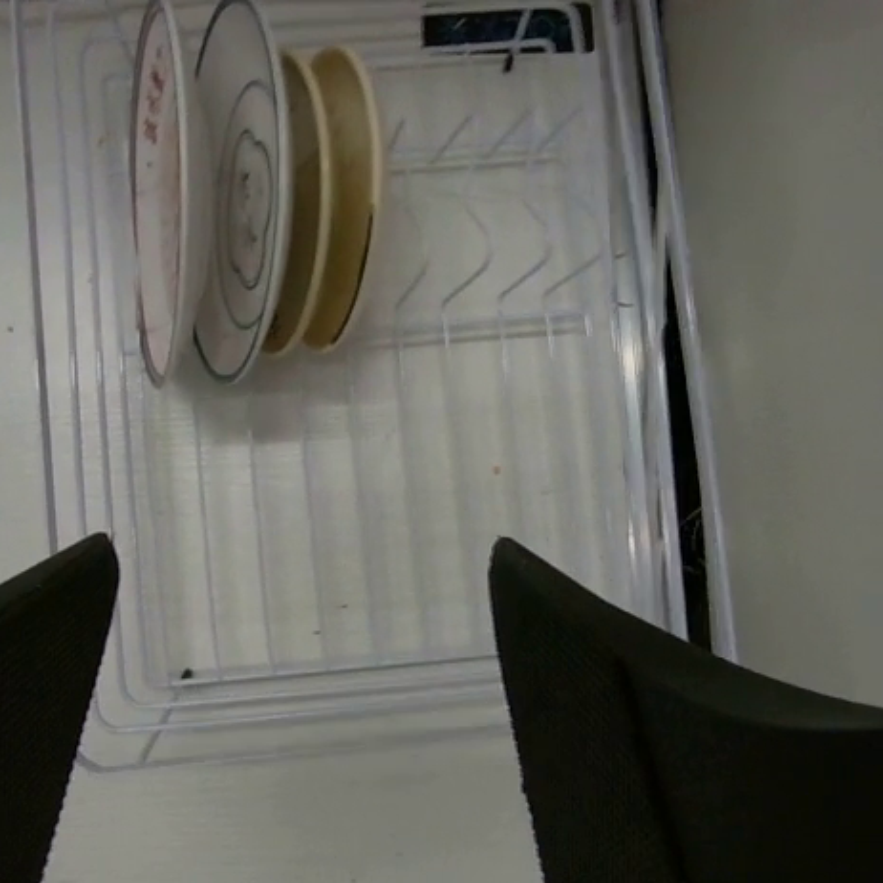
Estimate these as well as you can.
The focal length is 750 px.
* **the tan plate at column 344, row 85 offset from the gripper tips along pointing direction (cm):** 26.3
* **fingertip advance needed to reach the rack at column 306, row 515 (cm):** 18.4
